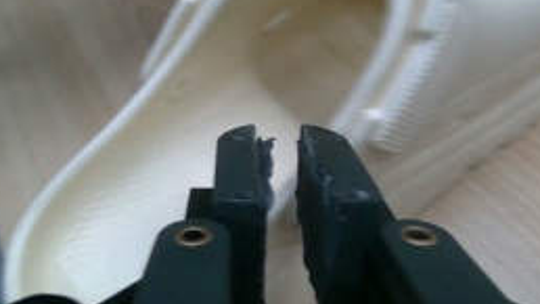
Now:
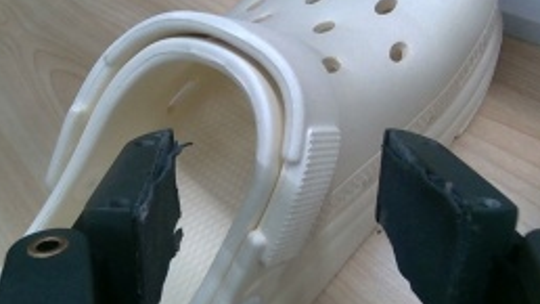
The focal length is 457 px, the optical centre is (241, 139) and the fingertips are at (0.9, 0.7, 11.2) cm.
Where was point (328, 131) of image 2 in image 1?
[463, 20]
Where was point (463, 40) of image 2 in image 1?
out of view
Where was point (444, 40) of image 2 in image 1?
out of view
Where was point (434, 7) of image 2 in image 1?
out of view
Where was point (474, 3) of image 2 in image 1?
out of view
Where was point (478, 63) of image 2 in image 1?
out of view
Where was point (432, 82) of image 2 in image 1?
out of view
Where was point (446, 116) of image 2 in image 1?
out of view
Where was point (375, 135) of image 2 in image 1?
[492, 57]
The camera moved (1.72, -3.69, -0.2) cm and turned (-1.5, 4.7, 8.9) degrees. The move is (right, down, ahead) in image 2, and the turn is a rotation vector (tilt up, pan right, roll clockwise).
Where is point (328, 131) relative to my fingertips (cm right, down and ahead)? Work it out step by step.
Match in image 1: (463, 20)
Lens distortion: small
With the camera's turn undone = (463, 20) rotated by (1.5, -4.7, -8.9) degrees = (399, -18)
Disparity in y = -18 − 131 = -149 px
Pixels from centre = -18 − 139 = -157 px
Depth = (focal length × move down − pixels from centre × move ahead) / disparity = (457 × (-3.69) − (-157) × (-0.2)) / (-149) = (-1686.33 − 31.4) / (-149) = -1717.73 / (-149) = 11.5 cm
Right of the camera = (x − centre x) × depth / focal length = (328 − 241) × 11.5 / 457 = 2.2 cm
Down from the camera = (y − centre y) × depth / focal length = (131 − 139) × 11.5 / 457 = -0.2 cm
From the fingertips = (right, down, depth) − fingertips = (2.2, -0.2, 11.5) − (0.9, 0.7, 11.2) = (1.3, -0.9, 0.3) cm
Would the fingertips close on that exact spot? maybe
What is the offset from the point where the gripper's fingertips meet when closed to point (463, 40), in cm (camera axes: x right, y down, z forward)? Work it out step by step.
Match in image 1: out of view, so can't triangulate
Estimated depth ≈ 15.8 cm
Right of the camera = (x − centre x) × depth / focal length = (463 − 241) × 15.8 / 457 = 7.7 cm
Down from the camera = (y − centre y) × depth / focal length = (40 − 139) × 15.8 / 457 = -3.4 cm
From the fingertips = (right, down, depth) − fingertips = (7.7, -3.4, 15.8) − (0.9, 0.7, 11.2) = (6.8, -4.1, 4.6) cm
Would the fingertips close on that exact spot? no
